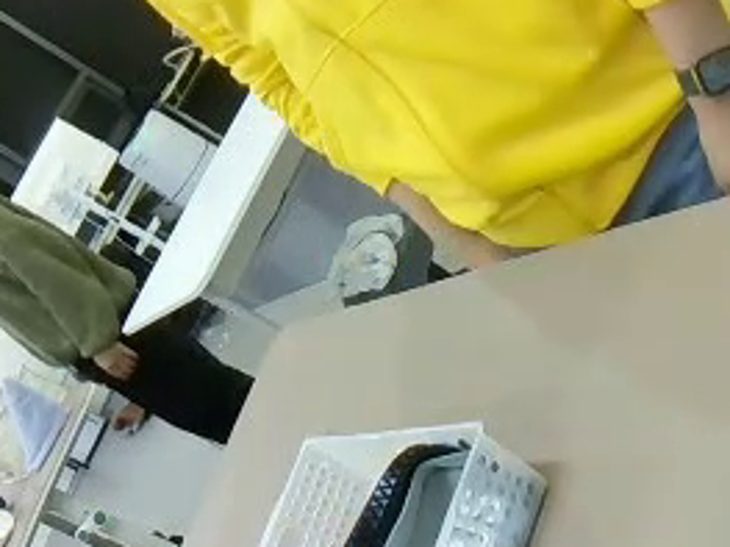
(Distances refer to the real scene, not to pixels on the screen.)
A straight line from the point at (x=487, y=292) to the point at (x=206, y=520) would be 0.55 metres long.
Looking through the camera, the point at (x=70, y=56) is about 4.93 metres away.
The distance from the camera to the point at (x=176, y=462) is 4.48 metres.
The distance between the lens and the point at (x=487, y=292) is 0.93 metres.
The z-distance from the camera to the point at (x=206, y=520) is 1.27 metres.
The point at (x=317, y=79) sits 0.83 metres from the camera.
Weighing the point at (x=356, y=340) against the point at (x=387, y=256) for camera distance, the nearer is the point at (x=356, y=340).
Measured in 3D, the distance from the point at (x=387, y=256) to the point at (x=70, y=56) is 3.17 metres.
